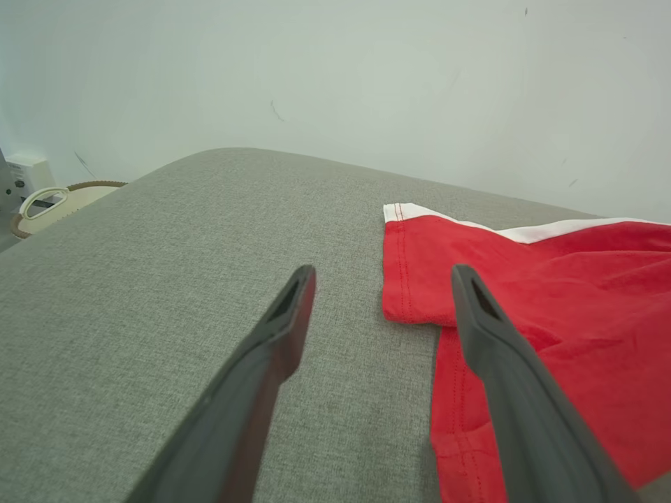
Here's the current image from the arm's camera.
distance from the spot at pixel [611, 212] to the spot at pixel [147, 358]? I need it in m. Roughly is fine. About 0.73 m
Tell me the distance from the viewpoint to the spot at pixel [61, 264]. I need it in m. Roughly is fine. About 0.26 m
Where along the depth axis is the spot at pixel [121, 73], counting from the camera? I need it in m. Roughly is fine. About 0.67 m
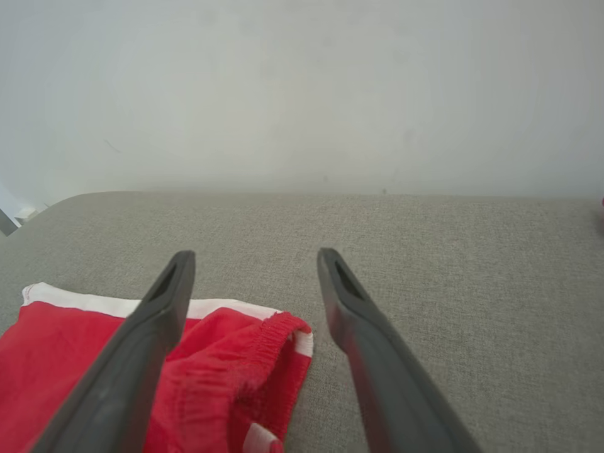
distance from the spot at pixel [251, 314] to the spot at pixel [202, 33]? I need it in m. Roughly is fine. About 0.39 m
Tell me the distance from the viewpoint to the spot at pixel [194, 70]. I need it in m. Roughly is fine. About 0.45 m
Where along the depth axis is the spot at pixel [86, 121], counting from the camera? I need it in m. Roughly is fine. About 0.57 m
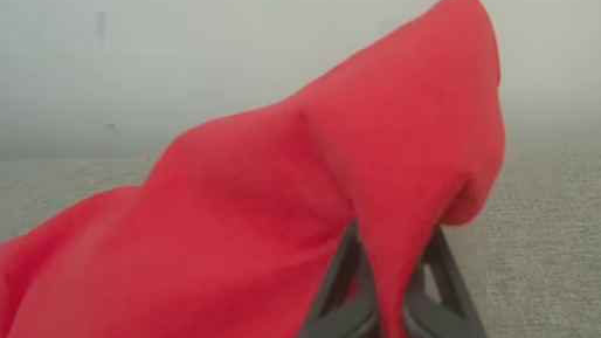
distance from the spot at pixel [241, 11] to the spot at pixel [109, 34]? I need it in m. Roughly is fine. About 0.09 m
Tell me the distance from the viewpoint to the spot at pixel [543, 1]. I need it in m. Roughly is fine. About 0.33 m
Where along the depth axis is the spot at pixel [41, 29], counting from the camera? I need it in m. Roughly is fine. About 0.40 m
